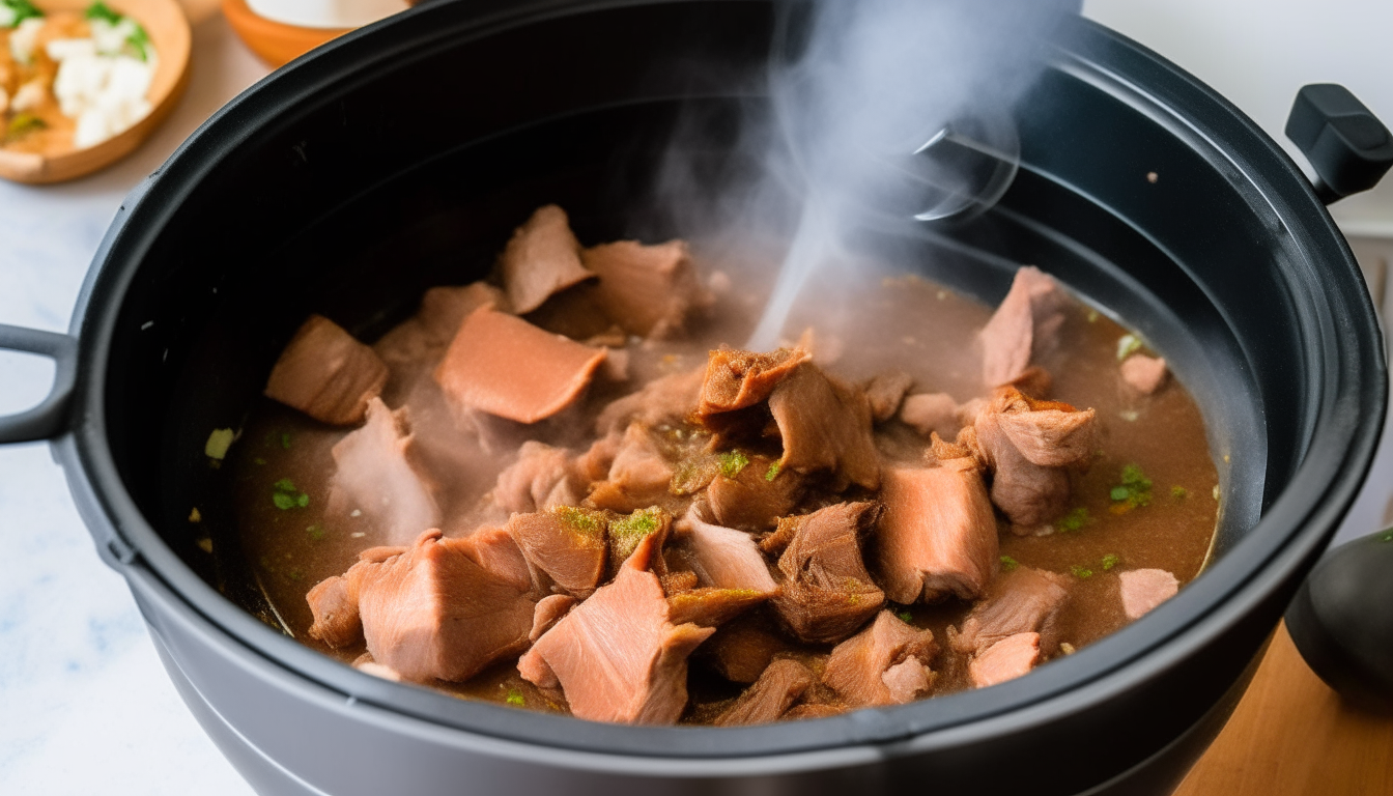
Measured along its longest side, the chunk of cooked pork at (436, 610) is about 56 millimetres.
The browned meat chunk at (619, 651) is approximately 37 millimetres in width.
Straight-line distance, the chunk of cooked pork at (436, 610) to the browned meat chunk at (619, 651): 48 millimetres.
